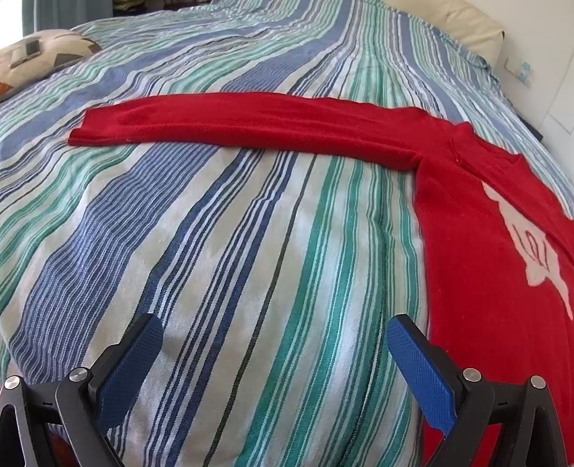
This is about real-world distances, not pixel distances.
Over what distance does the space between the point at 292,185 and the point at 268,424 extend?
144 mm

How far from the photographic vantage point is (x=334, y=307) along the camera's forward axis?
133mm

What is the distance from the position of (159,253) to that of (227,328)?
53mm

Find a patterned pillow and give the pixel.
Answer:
[25,59]

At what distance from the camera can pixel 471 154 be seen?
28.4cm

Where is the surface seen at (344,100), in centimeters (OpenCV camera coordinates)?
(7.0, -15.7, 29.3)

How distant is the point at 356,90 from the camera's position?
34.7 cm

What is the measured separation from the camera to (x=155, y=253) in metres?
0.129

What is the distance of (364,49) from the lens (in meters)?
0.750

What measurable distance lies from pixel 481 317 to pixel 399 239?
0.079 m

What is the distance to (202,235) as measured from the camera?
14.3 centimetres

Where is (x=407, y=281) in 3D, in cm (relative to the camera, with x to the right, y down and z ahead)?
(7.3, 2.9, 15.3)

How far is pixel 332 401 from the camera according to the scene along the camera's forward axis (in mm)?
103

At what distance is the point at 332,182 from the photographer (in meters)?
0.196

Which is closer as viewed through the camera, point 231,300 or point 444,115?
point 231,300

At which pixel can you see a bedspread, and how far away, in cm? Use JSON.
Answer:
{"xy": [197, 227], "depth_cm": 14.5}

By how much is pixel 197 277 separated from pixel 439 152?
0.891 ft

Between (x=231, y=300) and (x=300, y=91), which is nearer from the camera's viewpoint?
(x=231, y=300)

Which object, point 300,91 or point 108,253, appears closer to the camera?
point 108,253
